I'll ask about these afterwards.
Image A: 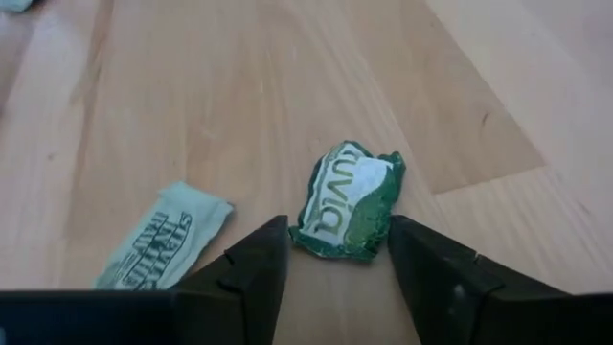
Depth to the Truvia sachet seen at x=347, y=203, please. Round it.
Roughly 11cm.

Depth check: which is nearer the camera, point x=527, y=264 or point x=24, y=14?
That would be point x=527, y=264.

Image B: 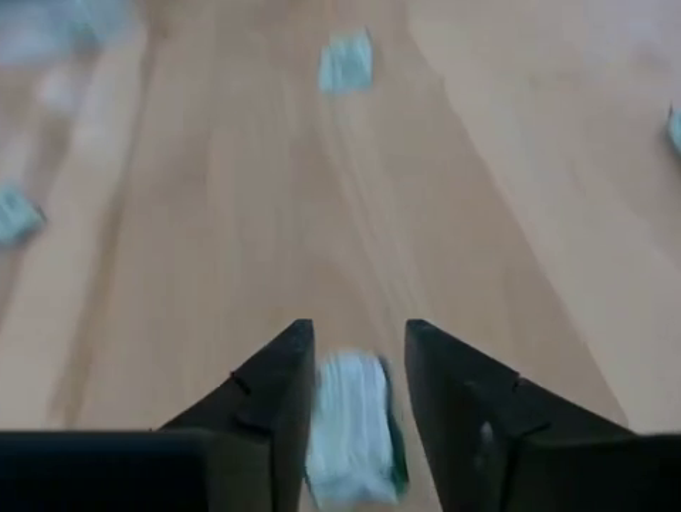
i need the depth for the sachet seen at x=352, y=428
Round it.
Roughly 15cm from the viewpoint.

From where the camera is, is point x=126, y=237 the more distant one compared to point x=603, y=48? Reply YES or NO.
NO

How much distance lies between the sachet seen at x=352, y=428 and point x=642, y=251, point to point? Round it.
I'd say 14cm.

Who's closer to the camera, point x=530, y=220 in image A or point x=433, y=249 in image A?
Looks like point x=433, y=249 in image A.

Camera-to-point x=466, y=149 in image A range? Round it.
13cm or so.

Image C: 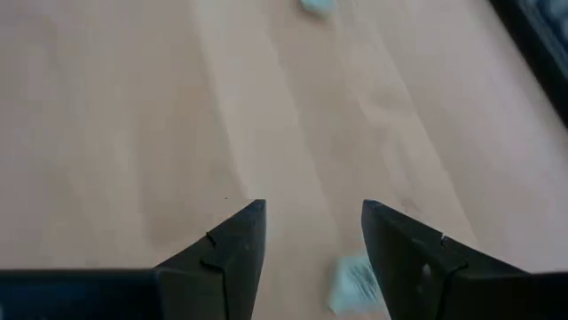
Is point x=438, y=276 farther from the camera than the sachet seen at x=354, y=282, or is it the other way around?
The sachet seen at x=354, y=282 lies farther out.

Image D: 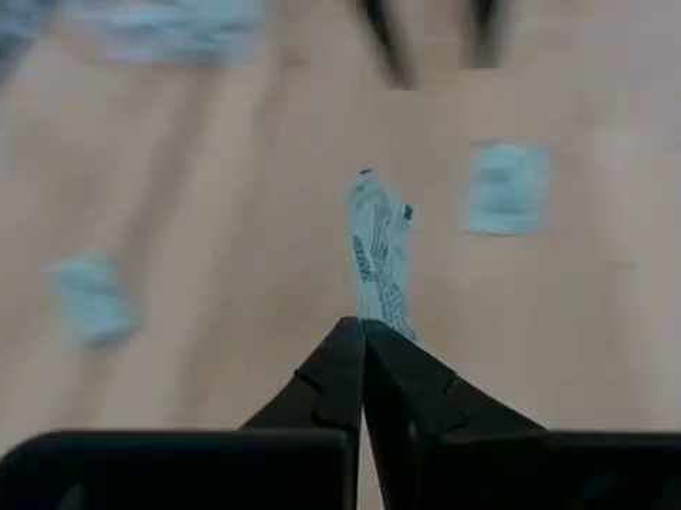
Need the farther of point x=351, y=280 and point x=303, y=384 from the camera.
Point x=351, y=280 is further.

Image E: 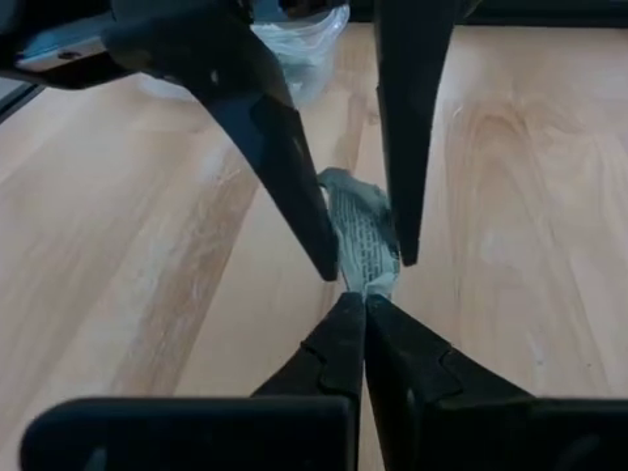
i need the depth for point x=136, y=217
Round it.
That's 20cm.

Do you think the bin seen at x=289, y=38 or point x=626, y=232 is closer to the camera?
Point x=626, y=232, I think.

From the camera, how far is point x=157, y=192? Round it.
The depth is 21cm.

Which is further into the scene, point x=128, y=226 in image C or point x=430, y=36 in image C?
Point x=430, y=36 in image C is deeper.

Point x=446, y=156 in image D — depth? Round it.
Depth: 27cm.

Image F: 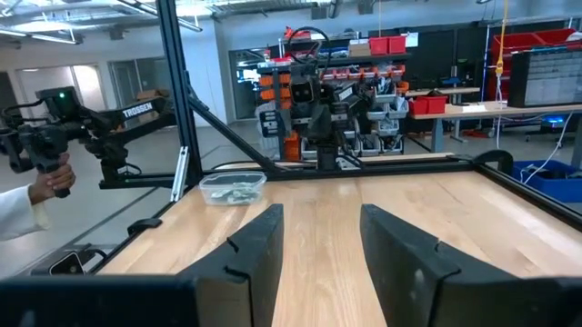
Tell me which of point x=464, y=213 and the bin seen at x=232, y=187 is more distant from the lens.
My answer is the bin seen at x=232, y=187.

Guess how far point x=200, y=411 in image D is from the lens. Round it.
That's 20cm.

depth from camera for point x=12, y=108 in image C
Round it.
I'd estimate 14cm.

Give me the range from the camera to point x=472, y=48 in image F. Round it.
Close to 384cm.

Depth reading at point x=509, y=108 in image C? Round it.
I'd say 25cm.

